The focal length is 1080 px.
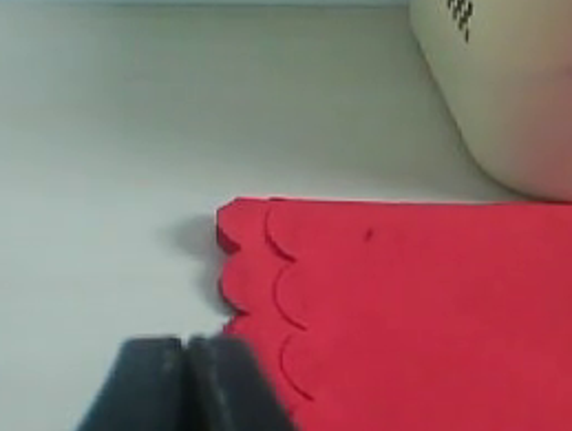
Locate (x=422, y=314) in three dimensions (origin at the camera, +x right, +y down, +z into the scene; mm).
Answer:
(51, 37, 419)

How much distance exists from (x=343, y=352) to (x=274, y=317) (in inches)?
1.17

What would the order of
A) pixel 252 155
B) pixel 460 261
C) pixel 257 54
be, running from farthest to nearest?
pixel 257 54
pixel 252 155
pixel 460 261

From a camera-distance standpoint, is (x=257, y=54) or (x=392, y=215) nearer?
(x=392, y=215)

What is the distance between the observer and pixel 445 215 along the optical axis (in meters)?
0.47

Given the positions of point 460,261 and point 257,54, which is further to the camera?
point 257,54

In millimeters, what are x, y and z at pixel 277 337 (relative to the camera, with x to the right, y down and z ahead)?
(-4, 44, 404)

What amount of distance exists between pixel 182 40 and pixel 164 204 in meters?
0.17

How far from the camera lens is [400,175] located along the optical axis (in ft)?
1.65

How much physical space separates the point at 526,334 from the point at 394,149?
0.14m

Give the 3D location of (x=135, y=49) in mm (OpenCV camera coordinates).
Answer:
(-85, -93, 604)

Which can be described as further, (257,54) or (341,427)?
(257,54)

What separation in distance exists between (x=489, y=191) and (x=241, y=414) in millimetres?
412

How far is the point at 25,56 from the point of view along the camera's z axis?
591 mm

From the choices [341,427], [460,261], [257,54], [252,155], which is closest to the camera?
[341,427]

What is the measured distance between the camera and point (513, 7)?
44.8 centimetres

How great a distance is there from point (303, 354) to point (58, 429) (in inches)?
3.57

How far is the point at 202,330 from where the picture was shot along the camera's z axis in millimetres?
411

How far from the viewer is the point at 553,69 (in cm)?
45.1

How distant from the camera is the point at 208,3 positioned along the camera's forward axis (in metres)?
0.65

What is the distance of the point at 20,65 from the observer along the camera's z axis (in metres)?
0.58

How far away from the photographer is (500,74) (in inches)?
18.60

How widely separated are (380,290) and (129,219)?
11.4 centimetres
